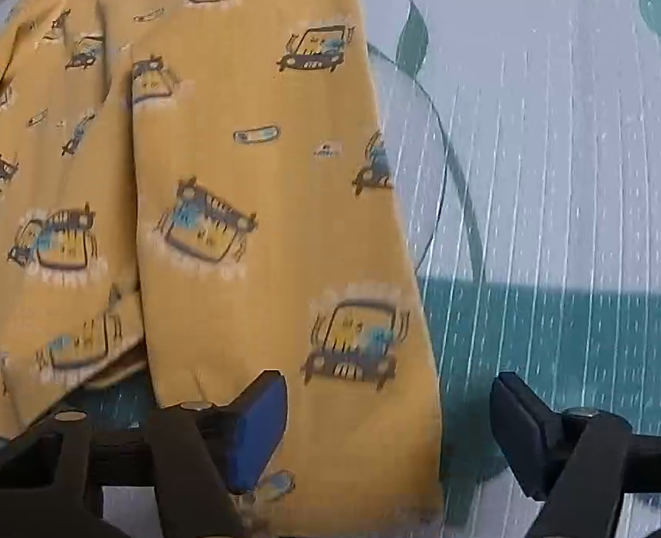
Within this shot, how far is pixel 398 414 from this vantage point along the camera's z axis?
0.533 ft

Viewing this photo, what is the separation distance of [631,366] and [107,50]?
1.008 ft

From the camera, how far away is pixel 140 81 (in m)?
0.228

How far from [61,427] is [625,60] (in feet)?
0.677

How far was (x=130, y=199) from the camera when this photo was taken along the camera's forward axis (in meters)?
0.234

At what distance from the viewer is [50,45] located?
34.3cm

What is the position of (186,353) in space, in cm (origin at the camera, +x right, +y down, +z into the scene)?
(-4.4, 2.6, 17.0)

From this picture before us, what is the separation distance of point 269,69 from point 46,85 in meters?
0.186

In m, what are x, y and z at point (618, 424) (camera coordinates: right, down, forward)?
(0.047, 0.026, 0.085)

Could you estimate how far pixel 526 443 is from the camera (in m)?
0.098

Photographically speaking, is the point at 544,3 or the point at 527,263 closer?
the point at 527,263

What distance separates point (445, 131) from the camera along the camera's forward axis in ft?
0.655

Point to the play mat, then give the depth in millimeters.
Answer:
(627,158), 169 millimeters

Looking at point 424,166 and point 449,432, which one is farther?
point 424,166

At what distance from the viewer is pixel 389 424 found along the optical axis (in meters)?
0.162

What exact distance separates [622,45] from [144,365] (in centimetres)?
21.7

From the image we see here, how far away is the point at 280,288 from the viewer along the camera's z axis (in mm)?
190

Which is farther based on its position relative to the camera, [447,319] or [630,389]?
[447,319]
